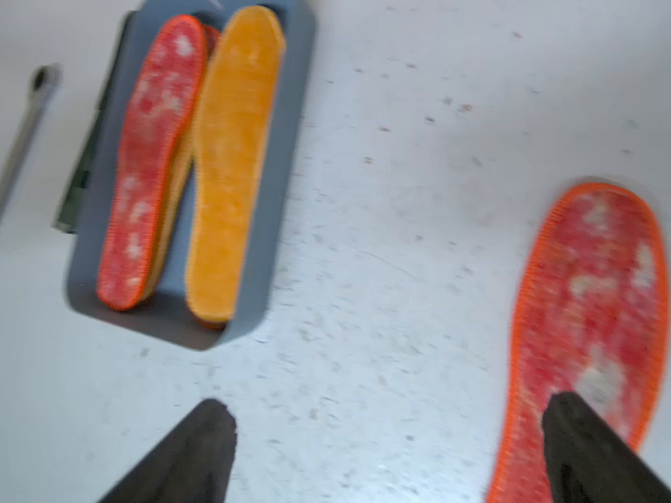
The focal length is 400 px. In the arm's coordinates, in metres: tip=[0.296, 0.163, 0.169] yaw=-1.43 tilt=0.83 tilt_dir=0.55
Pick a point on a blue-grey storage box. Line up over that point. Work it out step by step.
Blue-grey storage box: pixel (161, 317)
Where the gripper would land: (492, 361)
Gap right in the picture ≈ -0.266 m
Gap up in the picture ≈ 0.023 m
Picture right, in the arm's axes = (cos(yaw), sin(yaw)) = (cos(-1.43), sin(-1.43)) = (0.140, -0.990)
Picture up, in the arm's axes = (-sin(yaw), cos(yaw)) = (0.990, 0.140)
Move = gap right * picture right + gap up * picture up = -0.266 * (0.140, -0.990) + 0.023 * (0.990, 0.140) = (-0.014, 0.267) m
New position = tip + move = (0.296, 0.163) + (-0.014, 0.267) = (0.282, 0.430) m
Length of the move = sqrt((-0.014)^2 + 0.267^2) = 0.267 m
Already lined up (within 0.02 m)? 0.267 >= 0.02, so no
